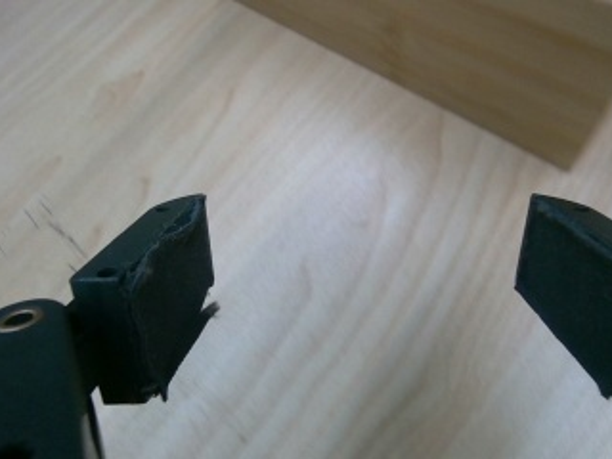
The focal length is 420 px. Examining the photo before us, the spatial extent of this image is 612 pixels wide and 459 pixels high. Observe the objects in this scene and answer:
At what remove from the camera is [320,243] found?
17.5 centimetres

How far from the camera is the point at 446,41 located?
0.15m

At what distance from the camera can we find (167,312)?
72 mm

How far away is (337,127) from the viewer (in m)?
0.20

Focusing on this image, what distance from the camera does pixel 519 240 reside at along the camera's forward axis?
0.15 meters

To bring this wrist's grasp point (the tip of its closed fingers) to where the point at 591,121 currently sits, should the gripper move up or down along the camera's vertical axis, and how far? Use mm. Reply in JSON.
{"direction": "up", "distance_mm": 38}

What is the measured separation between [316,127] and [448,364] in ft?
0.40

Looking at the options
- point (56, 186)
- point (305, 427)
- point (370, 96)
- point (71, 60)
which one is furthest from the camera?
point (71, 60)

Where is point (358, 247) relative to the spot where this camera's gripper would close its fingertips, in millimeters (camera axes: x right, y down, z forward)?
(4, 5, 59)

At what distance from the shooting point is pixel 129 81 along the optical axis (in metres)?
0.25

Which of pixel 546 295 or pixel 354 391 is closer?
pixel 546 295

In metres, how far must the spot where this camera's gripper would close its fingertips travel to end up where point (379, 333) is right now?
0.06

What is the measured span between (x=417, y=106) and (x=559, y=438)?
14.3 centimetres

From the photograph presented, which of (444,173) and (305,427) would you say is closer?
(305,427)

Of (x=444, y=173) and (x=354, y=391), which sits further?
(x=444, y=173)

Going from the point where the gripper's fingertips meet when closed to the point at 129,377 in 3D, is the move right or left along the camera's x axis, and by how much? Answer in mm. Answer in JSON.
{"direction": "left", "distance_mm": 44}

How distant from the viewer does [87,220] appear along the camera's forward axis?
0.700 ft

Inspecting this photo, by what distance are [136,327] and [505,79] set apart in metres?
0.14

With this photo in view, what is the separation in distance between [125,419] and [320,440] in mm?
78

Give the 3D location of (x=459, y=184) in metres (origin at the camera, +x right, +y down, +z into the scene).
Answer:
(0.065, -0.019, 0.170)

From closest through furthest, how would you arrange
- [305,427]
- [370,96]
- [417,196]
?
1. [305,427]
2. [417,196]
3. [370,96]

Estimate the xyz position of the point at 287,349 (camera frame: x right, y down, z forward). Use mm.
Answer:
(-7, 46, 161)

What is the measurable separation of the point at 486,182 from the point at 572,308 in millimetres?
111

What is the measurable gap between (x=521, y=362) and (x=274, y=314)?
0.304 ft

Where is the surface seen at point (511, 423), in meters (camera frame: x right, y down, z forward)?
(0.068, 0.064, 0.131)

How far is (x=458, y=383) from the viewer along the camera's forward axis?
0.461 ft

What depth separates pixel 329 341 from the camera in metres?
0.16
